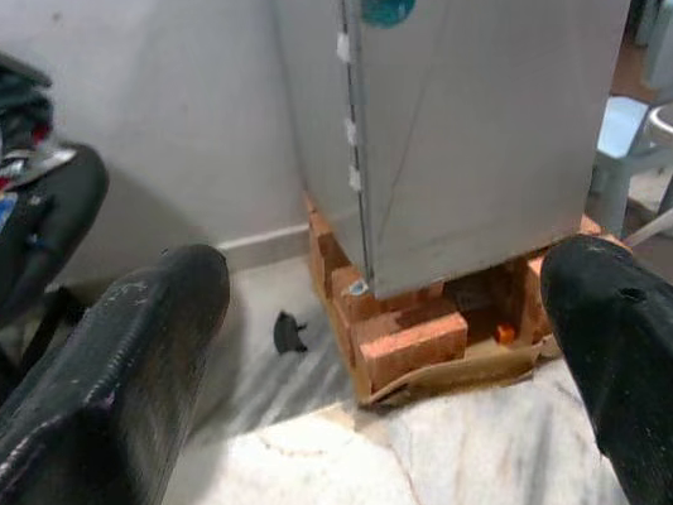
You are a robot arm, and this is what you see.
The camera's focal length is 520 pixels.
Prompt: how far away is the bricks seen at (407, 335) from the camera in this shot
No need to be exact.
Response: 94 cm

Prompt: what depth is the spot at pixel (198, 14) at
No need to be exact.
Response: 97 cm

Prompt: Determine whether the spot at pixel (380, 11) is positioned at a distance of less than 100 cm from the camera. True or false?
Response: true

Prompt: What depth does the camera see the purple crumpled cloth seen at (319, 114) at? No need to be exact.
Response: No purple crumpled cloth in view, so I can't say.

